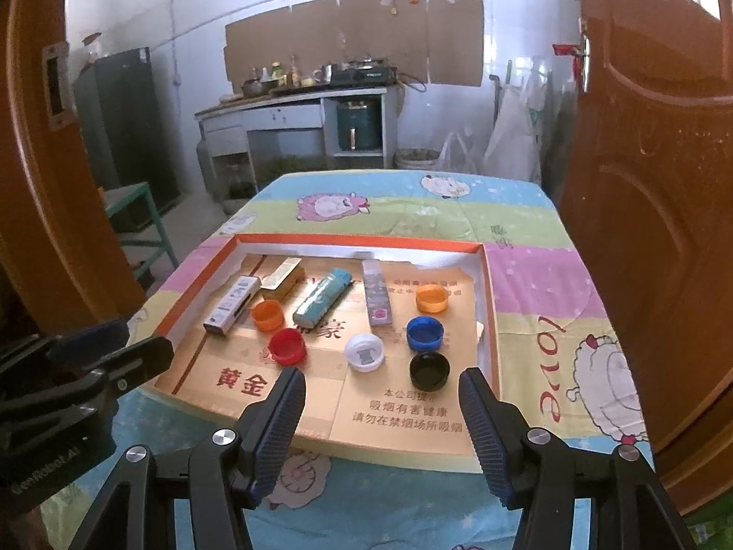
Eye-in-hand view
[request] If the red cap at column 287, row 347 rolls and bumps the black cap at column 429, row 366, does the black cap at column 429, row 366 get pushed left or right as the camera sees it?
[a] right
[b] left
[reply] a
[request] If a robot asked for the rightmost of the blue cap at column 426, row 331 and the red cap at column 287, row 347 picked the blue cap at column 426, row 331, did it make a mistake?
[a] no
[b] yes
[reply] a
